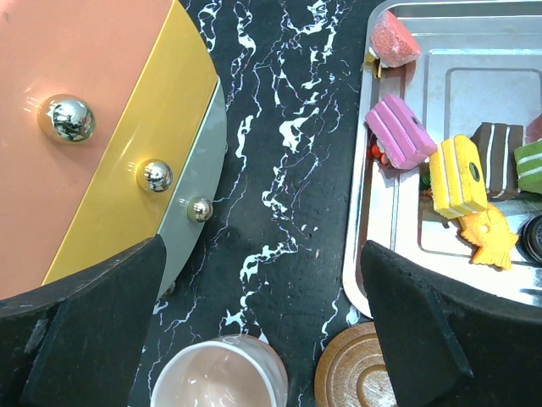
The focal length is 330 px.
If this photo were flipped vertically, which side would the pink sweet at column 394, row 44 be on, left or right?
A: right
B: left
A

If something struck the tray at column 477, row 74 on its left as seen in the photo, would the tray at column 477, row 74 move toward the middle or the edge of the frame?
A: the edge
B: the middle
A

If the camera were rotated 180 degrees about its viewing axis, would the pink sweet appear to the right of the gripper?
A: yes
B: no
B

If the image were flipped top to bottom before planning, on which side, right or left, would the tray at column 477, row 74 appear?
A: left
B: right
B

